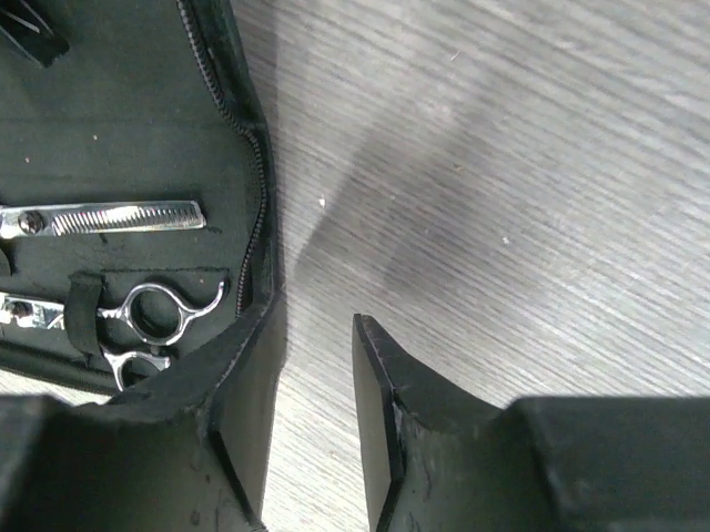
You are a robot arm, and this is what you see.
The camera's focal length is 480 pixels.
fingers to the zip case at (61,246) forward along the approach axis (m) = 0.044
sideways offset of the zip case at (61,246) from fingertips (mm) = 98 to the left
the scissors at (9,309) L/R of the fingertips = left
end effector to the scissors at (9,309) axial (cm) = 3.3
